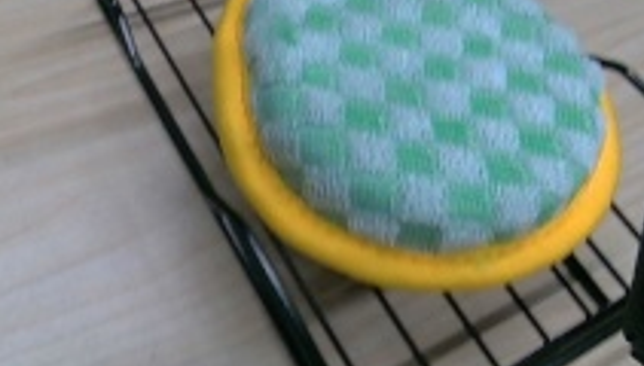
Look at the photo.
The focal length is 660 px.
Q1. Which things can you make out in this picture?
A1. There is a round green-and-white checked fabric item with a yellow rim, a black wire rack, and a pale wood-grain surface.

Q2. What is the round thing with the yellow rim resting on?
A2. It is resting on a black wire rack.

Q3. What is the distance between the rack seen at x=178, y=114 and the spot at pixel x=642, y=349, measured point to point? (in cm)
A3. Going straight from the rack seen at x=178, y=114 to the spot at pixel x=642, y=349 covers 18.1cm.

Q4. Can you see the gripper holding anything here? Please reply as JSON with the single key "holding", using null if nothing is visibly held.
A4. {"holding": null}

Q5. If I'm looking through this camera, how far away is the spot seen at x=422, y=114? (in cm)
A5. The image puts the spot seen at x=422, y=114 at a depth of 18.0cm.

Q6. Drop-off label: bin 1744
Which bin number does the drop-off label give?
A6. Bin 1744

